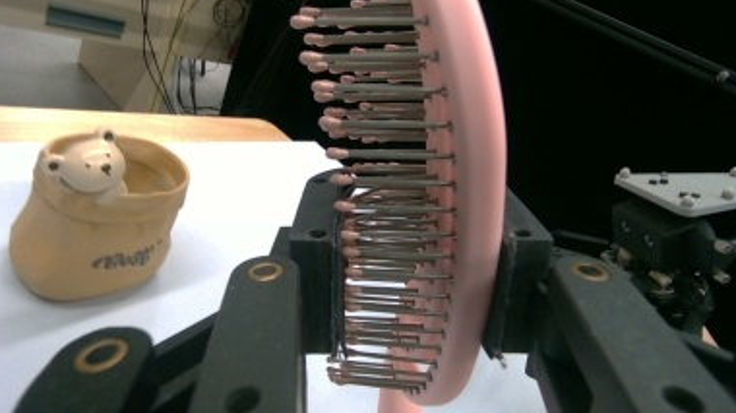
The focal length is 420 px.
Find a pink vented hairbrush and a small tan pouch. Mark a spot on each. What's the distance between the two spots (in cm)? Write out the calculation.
Pink vented hairbrush: pixel (415, 282), depth ≈ 9.0 cm
Small tan pouch: pixel (90, 239), depth ≈ 22.2 cm
Offset across the image ≈ 15.5 cm
Depth offset = 22.2 - 9.0 = 13.2 cm
Straight-line distance = √(offset across the image² + depth offset²) = √(15.5² + 13.2²) = 20.4 cm
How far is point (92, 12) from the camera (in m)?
1.265
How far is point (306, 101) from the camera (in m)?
1.500
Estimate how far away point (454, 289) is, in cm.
8.1
